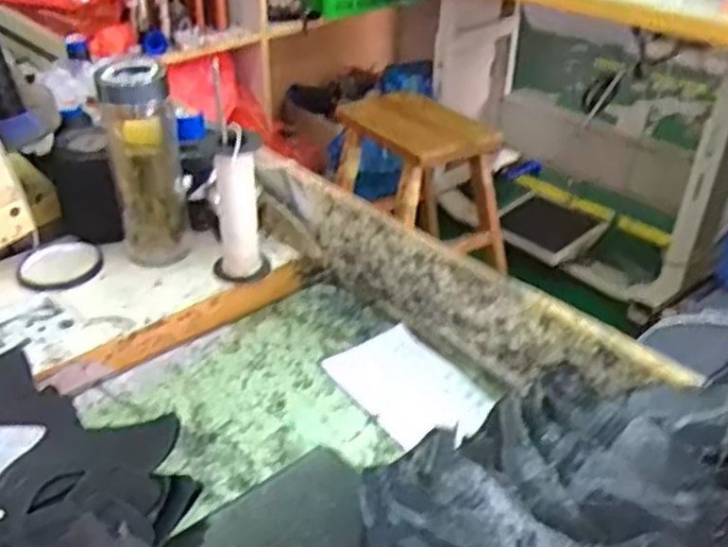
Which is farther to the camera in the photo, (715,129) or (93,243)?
(715,129)

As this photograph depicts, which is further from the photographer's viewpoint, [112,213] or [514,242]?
[514,242]

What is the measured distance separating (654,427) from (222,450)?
12.64 inches

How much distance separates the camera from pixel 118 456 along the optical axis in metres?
0.497

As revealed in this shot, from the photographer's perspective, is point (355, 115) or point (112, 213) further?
point (355, 115)

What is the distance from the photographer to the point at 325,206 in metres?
0.778

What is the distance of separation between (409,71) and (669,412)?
201.2 centimetres

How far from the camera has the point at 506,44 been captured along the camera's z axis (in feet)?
7.726

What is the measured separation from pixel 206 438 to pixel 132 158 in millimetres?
337

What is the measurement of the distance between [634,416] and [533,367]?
0.378ft

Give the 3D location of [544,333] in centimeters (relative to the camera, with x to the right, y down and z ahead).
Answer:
(14.0, 4.8, 60.8)

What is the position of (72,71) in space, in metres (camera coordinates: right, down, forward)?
(-0.405, -0.280, 1.021)

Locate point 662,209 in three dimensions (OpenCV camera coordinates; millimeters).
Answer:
(950, -201, 2568)

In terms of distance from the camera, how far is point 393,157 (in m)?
2.240

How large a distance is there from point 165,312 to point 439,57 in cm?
171.0

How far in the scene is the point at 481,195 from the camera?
1.880m

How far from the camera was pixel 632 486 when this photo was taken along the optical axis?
1.648 ft

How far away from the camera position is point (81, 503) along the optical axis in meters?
0.468

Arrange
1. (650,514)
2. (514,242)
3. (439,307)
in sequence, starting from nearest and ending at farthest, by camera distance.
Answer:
(650,514) < (439,307) < (514,242)

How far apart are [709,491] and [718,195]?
1470mm

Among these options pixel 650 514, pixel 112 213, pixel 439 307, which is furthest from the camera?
pixel 112 213

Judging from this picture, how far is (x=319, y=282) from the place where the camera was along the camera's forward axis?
80.5 centimetres

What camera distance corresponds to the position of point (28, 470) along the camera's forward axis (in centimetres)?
48.7
